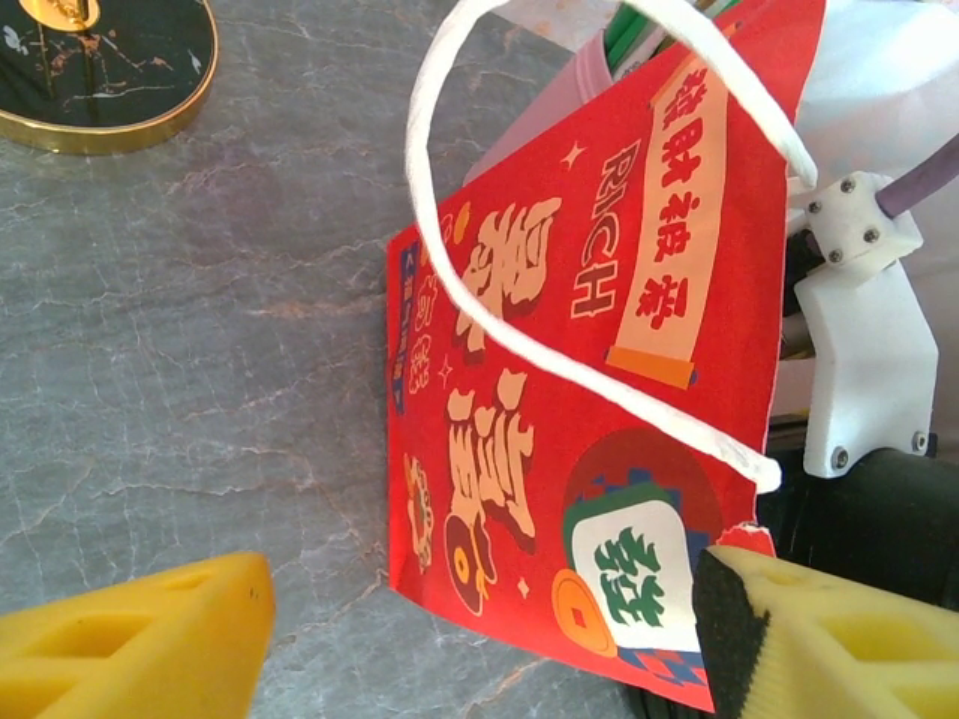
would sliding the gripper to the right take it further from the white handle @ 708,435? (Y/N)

N

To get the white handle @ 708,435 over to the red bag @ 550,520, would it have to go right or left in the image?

left

